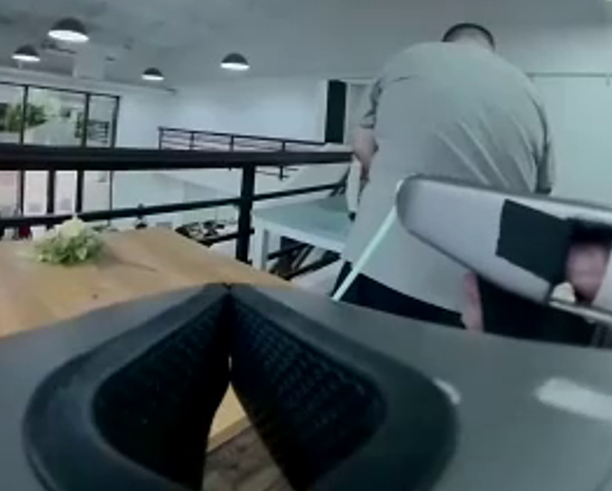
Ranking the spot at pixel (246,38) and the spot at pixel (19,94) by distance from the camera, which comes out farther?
The spot at pixel (246,38), by depth.
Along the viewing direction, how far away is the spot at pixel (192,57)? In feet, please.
22.3 feet from the camera.
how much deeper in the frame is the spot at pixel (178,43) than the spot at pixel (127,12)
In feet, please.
Approximately 3.4 feet.
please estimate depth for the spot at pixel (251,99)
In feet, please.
Its depth is about 22.6 feet.
